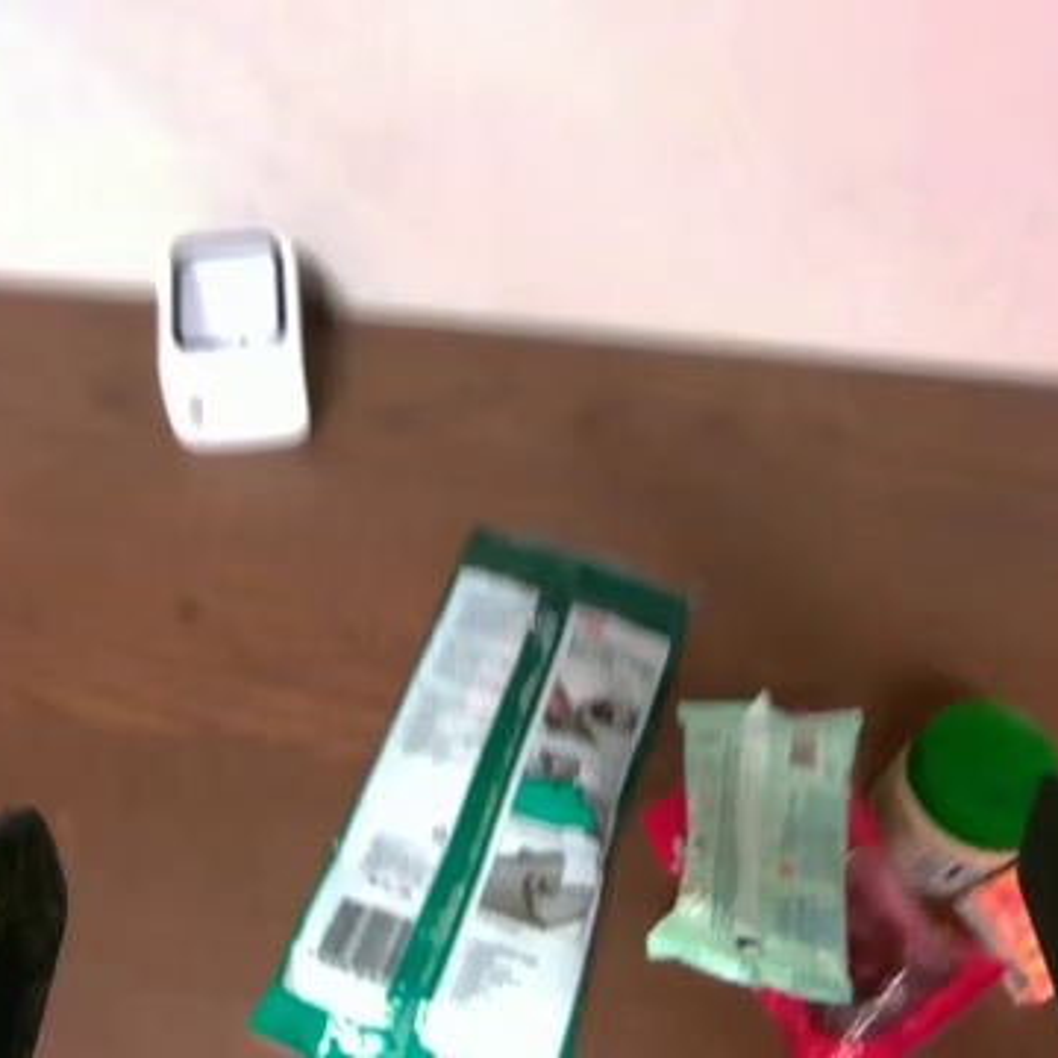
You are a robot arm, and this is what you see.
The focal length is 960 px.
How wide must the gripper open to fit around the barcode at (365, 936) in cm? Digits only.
3.7

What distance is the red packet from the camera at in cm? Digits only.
42.9

